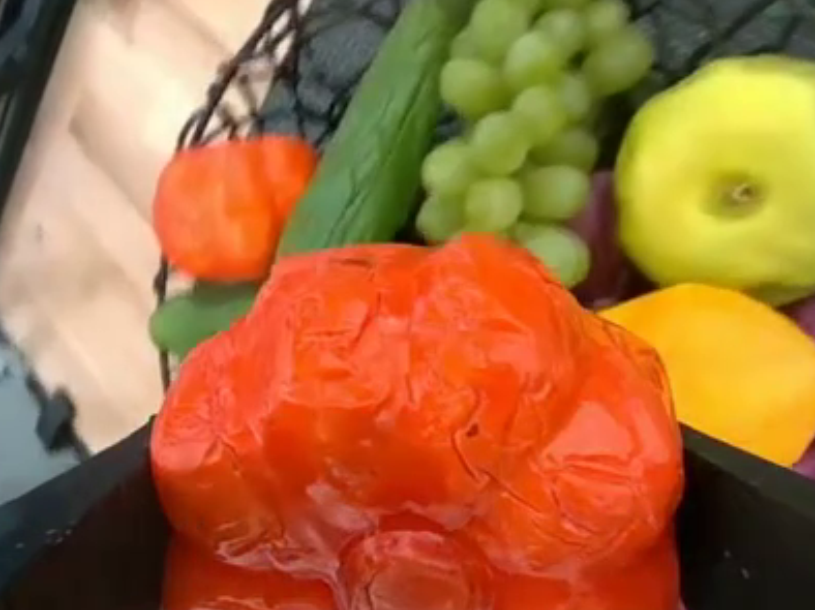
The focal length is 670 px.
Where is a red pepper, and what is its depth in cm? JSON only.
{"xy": [412, 458], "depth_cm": 7.6}
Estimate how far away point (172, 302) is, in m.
0.31
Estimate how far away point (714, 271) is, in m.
0.19
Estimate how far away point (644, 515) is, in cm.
7.9
